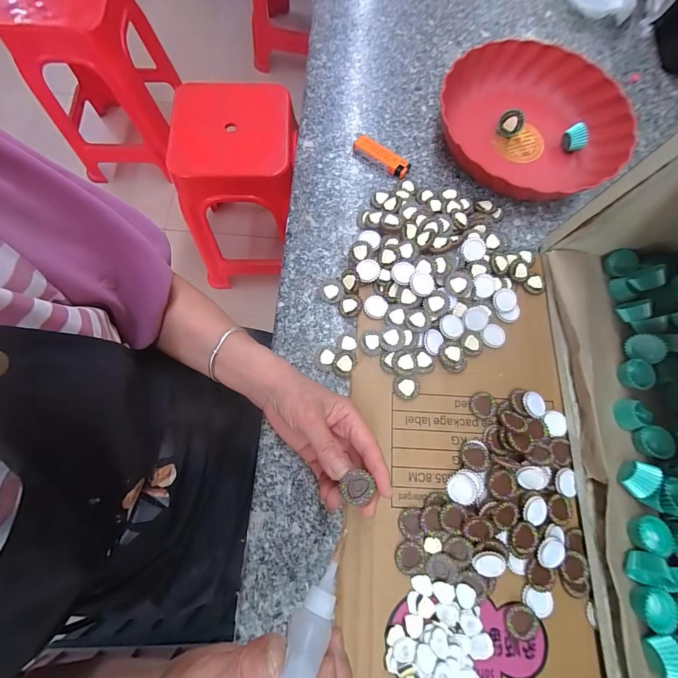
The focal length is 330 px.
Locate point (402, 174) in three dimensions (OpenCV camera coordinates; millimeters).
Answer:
(84, -217, 430)

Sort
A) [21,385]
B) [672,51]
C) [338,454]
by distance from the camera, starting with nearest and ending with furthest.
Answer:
[21,385], [338,454], [672,51]

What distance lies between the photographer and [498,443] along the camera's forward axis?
330 mm

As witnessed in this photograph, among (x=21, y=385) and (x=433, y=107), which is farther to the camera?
(x=433, y=107)

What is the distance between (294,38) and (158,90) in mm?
597

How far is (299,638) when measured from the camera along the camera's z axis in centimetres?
17.0

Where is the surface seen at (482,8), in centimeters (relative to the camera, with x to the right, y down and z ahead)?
(23.0, -53.0, 52.2)

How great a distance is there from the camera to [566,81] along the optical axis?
45.2 cm

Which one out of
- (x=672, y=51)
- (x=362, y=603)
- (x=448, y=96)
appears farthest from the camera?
(x=672, y=51)

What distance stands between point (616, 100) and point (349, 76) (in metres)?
0.360

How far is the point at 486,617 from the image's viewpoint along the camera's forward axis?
0.295 metres

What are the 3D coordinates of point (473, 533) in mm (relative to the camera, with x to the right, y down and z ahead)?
(126, 182, 304)

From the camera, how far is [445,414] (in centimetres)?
34.6

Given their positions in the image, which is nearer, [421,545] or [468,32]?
[421,545]

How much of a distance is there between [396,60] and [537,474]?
58.5 cm

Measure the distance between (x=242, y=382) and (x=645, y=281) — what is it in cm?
44.0

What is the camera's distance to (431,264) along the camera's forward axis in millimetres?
364

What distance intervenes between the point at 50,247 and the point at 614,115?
2.072ft

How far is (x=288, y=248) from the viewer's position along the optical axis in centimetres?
40.1

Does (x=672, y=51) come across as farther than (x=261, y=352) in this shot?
Yes

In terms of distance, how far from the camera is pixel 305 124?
455 mm

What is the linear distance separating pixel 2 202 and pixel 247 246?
3.647 ft

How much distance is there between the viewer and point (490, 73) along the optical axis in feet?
1.490
